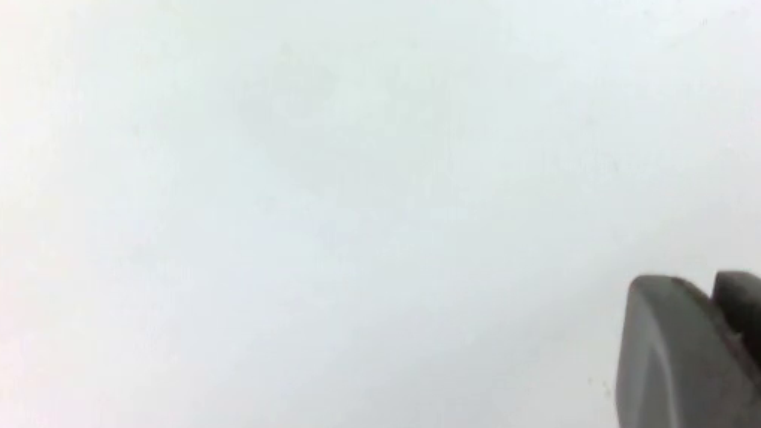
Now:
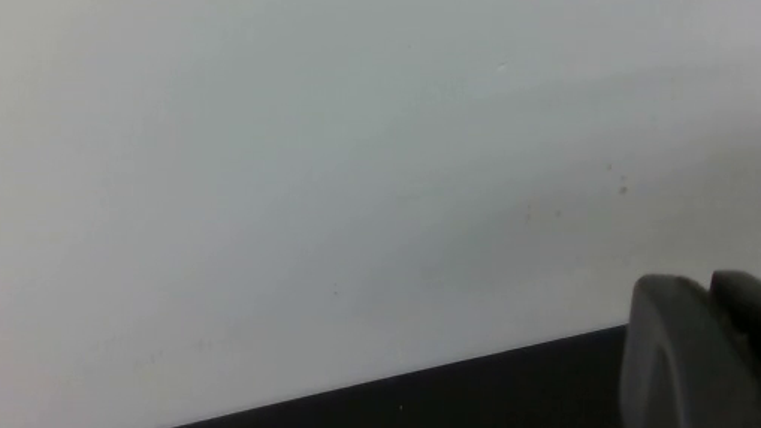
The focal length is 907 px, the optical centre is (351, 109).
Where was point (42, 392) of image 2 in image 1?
out of view
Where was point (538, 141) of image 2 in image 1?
[511, 371]
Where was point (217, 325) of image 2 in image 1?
out of view
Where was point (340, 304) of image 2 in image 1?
out of view
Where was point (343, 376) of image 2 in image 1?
out of view
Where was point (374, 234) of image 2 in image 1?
out of view
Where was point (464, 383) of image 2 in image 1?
out of view
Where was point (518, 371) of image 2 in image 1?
out of view
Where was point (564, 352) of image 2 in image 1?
out of view
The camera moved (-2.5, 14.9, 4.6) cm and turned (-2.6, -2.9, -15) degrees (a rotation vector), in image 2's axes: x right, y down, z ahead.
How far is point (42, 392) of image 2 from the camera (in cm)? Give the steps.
In image 1: out of view, so can't triangulate
Depth ≈ 56.4 cm
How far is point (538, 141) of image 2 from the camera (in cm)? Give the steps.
In image 1: (511, 371)
Lens distortion: small
Without the rotation = (511, 371) rotated by (2.6, 2.9, 15) degrees = (488, 367)
Disparity in y = 367 - 141 = 226 px
Pixels from centre = 367 - 109 = 258 px
Depth = (focal length × move down - pixels from centre × move ahead) / disparity = (907 × 14.9 - 258 × 4.6) / 226 = (13514.3 - 1186.8) / 226 = 12327.5 / 226 = 54.5 cm
